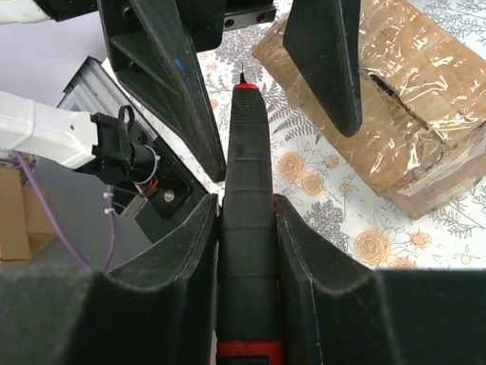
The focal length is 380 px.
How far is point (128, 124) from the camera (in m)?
0.665
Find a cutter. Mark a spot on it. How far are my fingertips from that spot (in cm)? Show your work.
Where the fingertips would meet: at (247, 202), depth: about 14.9 cm
Cutter: at (247, 264), depth: about 10.5 cm
Forward = object depth - fingertip depth = 10.5 - 14.9 = -4.4 cm
Right of the fingertips: about 0.0 cm
Down from the fingertips: about 1.2 cm
Total distance = sqrt(forward^2 + right^2 + down^2) = sqrt((-4.4)^2 + 0.0^2 + 1.2^2) = 4.6 cm
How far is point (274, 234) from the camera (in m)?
0.116
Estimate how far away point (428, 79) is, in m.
0.242
